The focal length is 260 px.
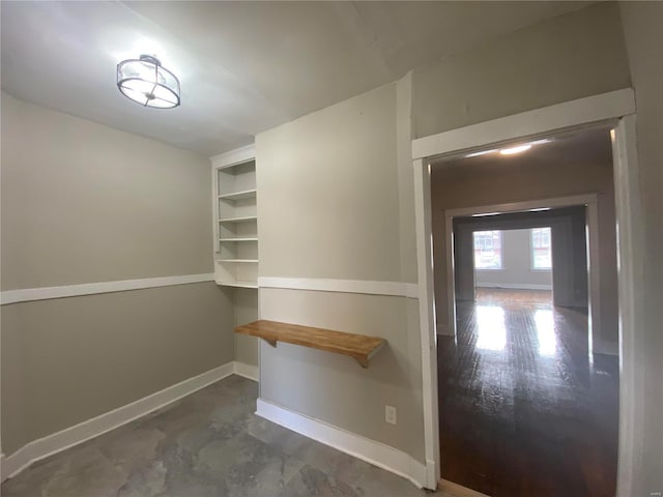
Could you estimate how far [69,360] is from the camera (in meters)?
1.98

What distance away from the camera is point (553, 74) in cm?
124

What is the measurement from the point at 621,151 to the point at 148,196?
3235mm

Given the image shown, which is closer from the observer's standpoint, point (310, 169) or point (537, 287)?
point (310, 169)

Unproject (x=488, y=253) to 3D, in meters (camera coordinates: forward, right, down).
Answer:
(9.91, 5.95, 0.18)

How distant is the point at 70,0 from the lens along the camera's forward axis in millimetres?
1091

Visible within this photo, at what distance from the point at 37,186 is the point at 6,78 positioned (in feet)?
2.19

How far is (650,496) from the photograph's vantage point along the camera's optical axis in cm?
103

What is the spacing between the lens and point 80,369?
2021 millimetres

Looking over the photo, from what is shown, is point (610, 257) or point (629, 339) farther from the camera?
point (610, 257)

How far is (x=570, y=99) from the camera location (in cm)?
120

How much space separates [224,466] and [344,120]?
97.7 inches

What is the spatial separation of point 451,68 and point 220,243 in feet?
8.61

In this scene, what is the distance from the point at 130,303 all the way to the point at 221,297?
0.88 m

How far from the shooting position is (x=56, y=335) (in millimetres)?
1921

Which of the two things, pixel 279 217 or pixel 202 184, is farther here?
pixel 202 184

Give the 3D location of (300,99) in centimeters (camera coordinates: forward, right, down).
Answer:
(185, -22, -105)

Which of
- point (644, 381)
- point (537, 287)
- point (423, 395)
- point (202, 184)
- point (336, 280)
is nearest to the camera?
point (644, 381)

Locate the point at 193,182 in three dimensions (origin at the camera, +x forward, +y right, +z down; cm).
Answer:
(280, -148, -70)

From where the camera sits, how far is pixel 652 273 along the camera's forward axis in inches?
40.2

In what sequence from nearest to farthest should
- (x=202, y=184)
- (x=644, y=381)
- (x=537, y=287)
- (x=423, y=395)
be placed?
(x=644, y=381) → (x=423, y=395) → (x=202, y=184) → (x=537, y=287)

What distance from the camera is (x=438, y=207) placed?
438cm

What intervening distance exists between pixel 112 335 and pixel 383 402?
88.7 inches
